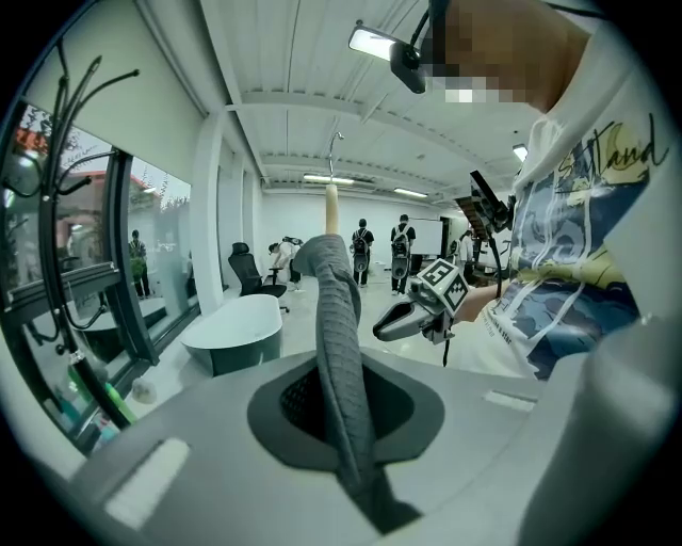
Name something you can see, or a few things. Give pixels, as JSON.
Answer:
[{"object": "garment", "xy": [341, 352]}]

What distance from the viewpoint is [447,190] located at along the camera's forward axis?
4075 mm

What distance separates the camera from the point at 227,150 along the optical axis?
5.583 ft

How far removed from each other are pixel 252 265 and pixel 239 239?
43.6 cm

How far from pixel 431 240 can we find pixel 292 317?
383.9cm

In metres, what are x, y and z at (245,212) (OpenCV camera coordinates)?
(-1.920, -1.178, 2.861)

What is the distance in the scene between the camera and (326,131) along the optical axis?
2.058m

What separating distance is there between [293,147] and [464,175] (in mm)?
3904

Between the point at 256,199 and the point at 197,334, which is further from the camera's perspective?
the point at 256,199

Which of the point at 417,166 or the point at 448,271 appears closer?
the point at 448,271

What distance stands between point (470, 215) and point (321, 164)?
4.770 metres

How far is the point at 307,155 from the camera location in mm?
2818

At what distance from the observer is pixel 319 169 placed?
3116mm

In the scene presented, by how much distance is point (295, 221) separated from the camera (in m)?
4.294

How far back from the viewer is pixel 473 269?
3.832 metres

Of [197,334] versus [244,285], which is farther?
[244,285]

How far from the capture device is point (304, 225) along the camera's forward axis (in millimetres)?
4377

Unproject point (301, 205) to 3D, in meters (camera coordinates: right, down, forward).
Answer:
(-1.120, -1.847, 4.247)
